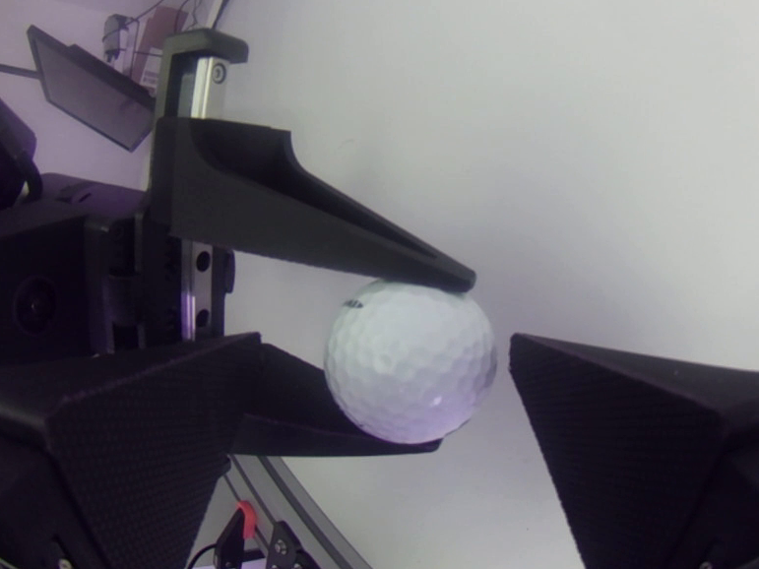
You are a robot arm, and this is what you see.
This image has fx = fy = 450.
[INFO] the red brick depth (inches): no red brick in view
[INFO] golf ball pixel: (409,358)
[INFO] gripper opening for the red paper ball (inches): no red paper ball in view
